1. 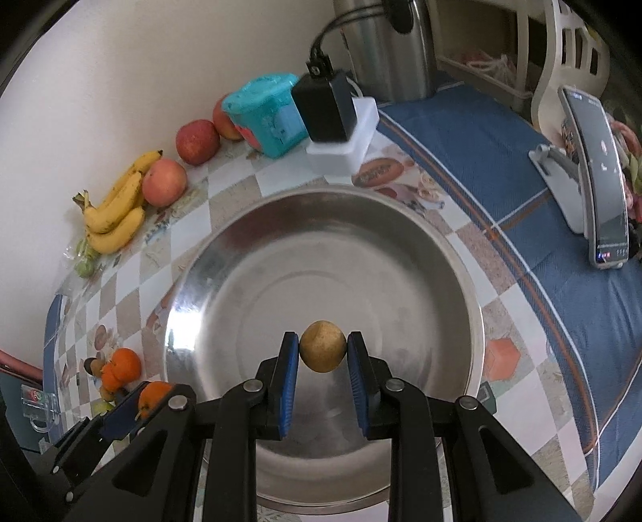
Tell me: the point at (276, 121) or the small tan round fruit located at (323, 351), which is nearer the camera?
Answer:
The small tan round fruit located at (323, 351)
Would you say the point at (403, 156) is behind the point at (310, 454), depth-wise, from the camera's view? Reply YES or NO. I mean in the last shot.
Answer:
YES
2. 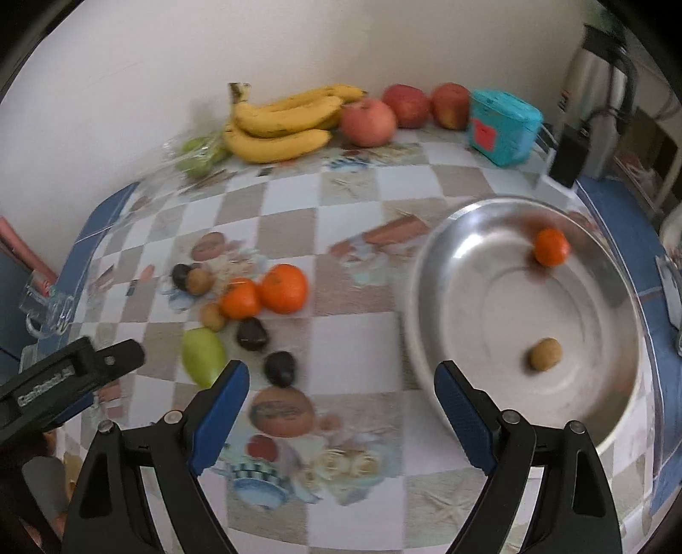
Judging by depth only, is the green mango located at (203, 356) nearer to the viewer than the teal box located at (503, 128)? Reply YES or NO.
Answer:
YES
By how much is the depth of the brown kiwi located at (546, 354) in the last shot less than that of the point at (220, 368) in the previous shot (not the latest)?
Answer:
4.2 centimeters
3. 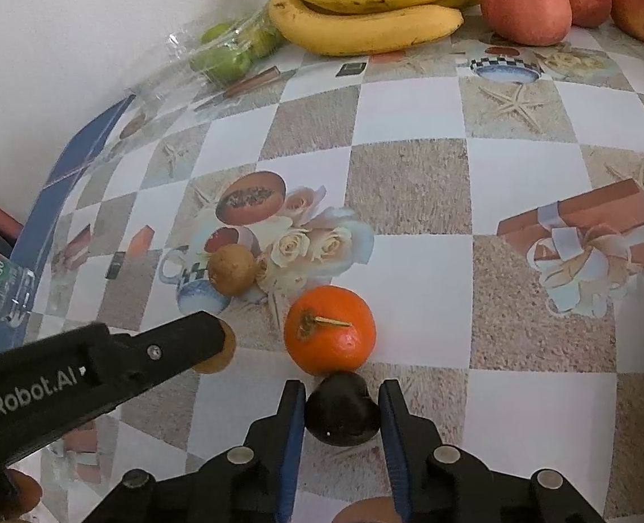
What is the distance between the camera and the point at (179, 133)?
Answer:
29.1 centimeters
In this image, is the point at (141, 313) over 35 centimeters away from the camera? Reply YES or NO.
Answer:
NO
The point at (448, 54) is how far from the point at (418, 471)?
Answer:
25.9 centimeters
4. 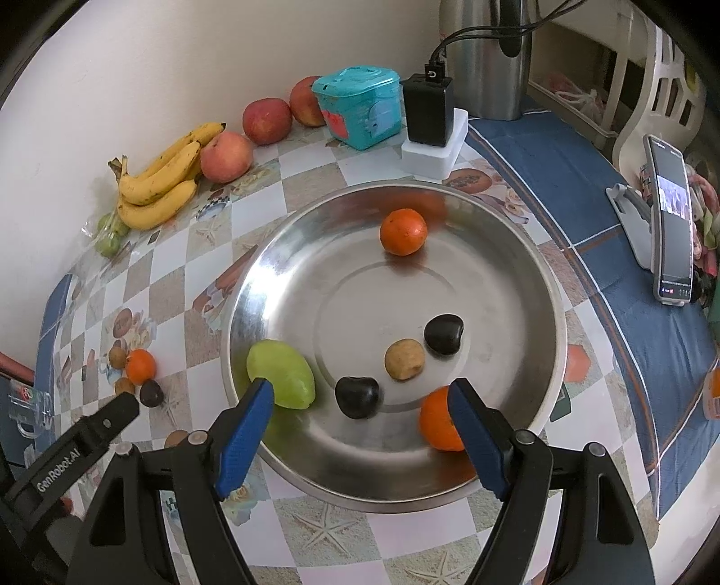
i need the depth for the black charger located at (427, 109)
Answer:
18.5 centimeters
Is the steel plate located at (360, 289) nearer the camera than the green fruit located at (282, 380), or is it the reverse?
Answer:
The green fruit
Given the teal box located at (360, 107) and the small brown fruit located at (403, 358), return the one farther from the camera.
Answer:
The teal box
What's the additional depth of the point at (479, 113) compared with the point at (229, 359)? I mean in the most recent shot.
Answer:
10.3 centimeters
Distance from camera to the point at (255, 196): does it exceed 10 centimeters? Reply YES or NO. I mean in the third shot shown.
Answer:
YES
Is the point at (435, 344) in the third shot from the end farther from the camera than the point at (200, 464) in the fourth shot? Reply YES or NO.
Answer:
YES
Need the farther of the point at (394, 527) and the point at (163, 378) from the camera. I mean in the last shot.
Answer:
The point at (163, 378)
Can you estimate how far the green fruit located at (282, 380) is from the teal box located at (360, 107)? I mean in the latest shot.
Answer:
26.1 centimeters
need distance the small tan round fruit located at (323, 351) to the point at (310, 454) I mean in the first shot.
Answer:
8.8 centimeters
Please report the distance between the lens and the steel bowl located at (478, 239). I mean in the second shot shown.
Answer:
20.7 centimeters
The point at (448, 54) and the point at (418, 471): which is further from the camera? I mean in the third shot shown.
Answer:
The point at (448, 54)
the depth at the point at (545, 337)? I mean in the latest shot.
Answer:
14.5 centimeters
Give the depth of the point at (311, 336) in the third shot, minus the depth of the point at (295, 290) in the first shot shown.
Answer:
-6.9 centimeters
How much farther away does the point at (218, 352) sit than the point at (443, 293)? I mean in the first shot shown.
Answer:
5.0 centimeters
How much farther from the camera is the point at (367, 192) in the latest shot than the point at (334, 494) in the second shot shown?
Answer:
7.1 centimeters
